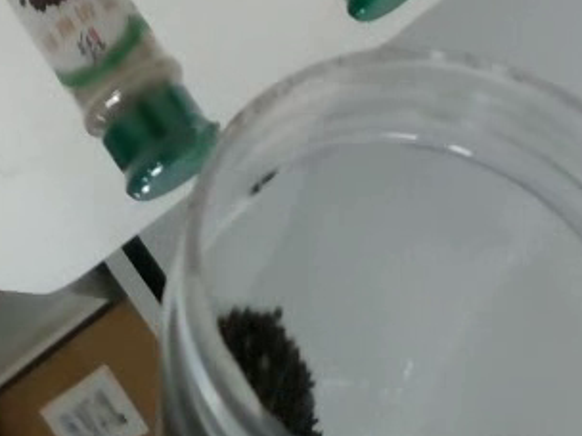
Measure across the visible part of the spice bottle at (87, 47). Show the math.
True span ≈ 3.2 cm
Opposite edges: (54, 69), (138, 15)
Span in pixels = √((138 - 54)² + (69 - 15)²) = 100 px
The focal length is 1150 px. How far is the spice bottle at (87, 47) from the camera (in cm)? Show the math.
Distance from the camera = focal length × true span / span in pixels = 1150 × 3.2 / 100 = 36.8 cm
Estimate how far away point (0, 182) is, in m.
0.588
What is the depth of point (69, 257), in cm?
78.0
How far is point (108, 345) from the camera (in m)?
1.345
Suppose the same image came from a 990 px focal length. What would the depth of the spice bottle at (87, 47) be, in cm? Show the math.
Distance from the camera = focal length × true span / span in pixels = 990 × 3.2 / 100 = 31.7 cm
